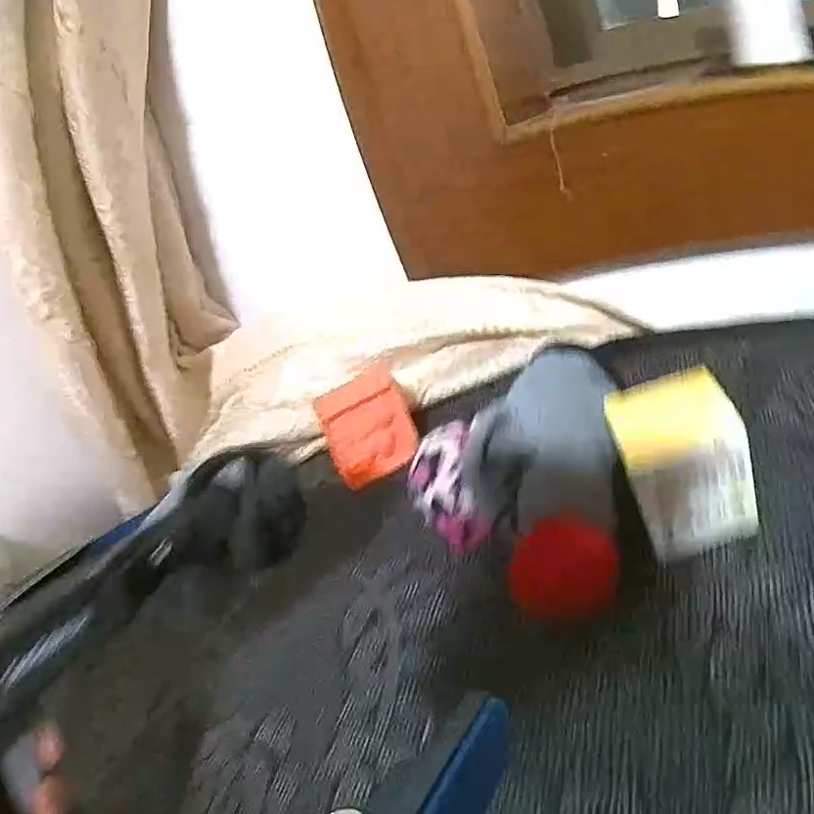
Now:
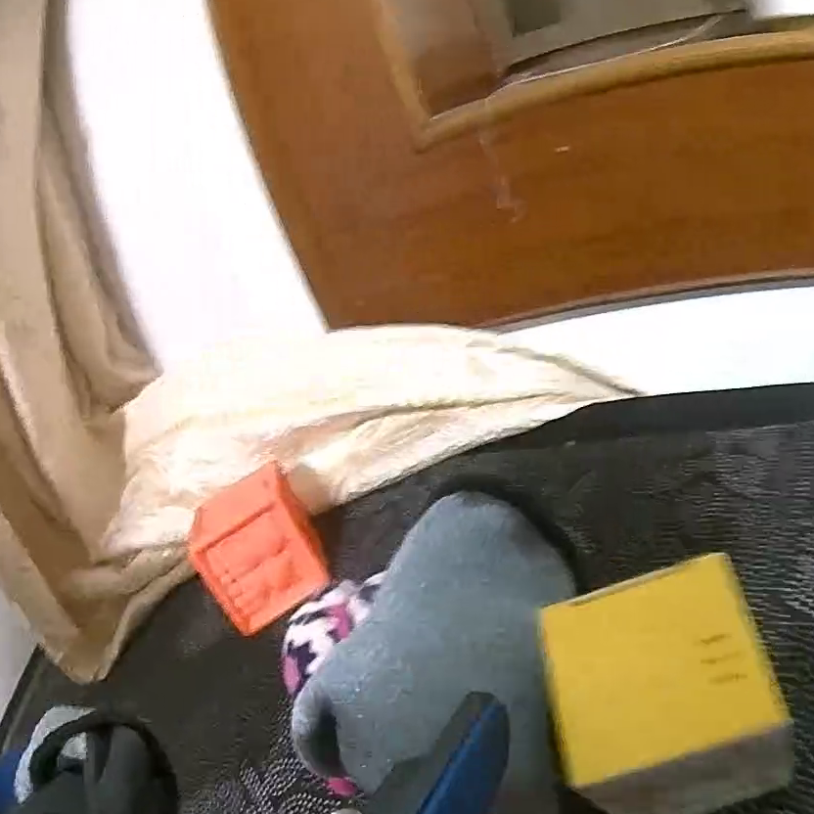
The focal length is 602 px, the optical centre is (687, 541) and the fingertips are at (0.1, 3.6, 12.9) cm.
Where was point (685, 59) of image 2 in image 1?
[688, 93]
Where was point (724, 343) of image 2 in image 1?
[715, 291]
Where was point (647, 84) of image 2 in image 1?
[662, 110]
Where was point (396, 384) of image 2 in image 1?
[472, 317]
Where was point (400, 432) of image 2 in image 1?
[473, 354]
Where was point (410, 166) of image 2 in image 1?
[489, 161]
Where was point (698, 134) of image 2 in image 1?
[696, 144]
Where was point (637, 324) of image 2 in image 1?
[652, 277]
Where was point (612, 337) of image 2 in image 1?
[633, 287]
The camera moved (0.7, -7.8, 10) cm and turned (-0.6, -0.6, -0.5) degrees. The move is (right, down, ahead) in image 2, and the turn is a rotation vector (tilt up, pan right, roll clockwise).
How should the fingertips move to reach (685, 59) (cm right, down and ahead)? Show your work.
In image 1: (688, 93)
Lens distortion: too large to triangulate
Depth: about 18.1 cm
Right of the camera: about -0.1 cm
Down from the camera: about -19.1 cm
Offset = (right, down, depth) - fingertips = (-0.1, -19.1, 18.1) - (0.1, 3.6, 12.9) = (-0.2, -22.7, 5.2) cm
If I closed now, would that point be between the fingertips? no
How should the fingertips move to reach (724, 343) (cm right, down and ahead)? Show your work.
In image 1: (715, 291)
Lens distortion: too large to triangulate
Depth: about 28.0 cm
Right of the camera: about 1.8 cm
Down from the camera: about -9.6 cm
Offset = (right, down, depth) - fingertips = (1.8, -9.6, 28.0) - (0.1, 3.6, 12.9) = (1.7, -13.2, 15.1) cm
If I closed now, would that point be between the fingertips? no
